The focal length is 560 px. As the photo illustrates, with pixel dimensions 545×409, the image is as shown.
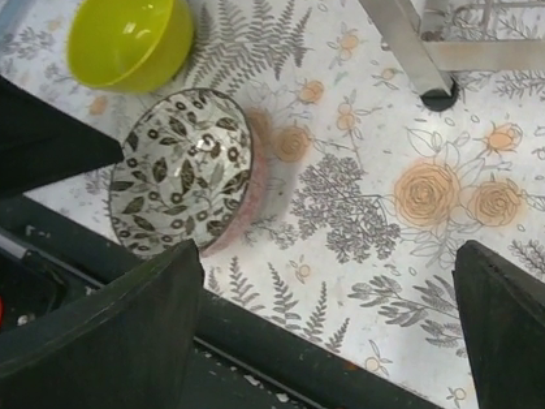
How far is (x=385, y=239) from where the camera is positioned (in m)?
0.337

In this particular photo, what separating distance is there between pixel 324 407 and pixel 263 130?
0.629 ft

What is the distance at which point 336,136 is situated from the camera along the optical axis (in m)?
0.375

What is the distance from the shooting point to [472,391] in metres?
0.288

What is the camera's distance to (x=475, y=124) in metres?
0.324

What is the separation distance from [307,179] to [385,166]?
0.183 feet

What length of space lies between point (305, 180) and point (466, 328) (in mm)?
250

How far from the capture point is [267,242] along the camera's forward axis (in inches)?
15.04

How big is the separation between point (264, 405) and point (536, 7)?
0.965 ft

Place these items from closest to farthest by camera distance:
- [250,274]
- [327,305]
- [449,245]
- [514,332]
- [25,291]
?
[514,332] → [449,245] → [327,305] → [250,274] → [25,291]

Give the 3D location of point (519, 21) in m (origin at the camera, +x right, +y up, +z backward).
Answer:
(0.151, 0.111, -0.325)

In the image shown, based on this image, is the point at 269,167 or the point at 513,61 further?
the point at 269,167

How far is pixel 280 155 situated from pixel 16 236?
11.32 inches

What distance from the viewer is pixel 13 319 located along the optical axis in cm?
49.1

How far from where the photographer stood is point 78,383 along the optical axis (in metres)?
0.083

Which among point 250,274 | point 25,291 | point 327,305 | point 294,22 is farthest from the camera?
point 25,291

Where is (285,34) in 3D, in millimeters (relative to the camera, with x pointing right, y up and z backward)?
(11, 128, -422)

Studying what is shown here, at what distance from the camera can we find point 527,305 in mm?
94

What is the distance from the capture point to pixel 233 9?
0.459m

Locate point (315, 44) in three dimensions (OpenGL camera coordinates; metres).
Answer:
(0.032, 0.116, -0.404)

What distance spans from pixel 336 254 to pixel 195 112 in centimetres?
13.8

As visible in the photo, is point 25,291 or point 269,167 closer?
point 269,167
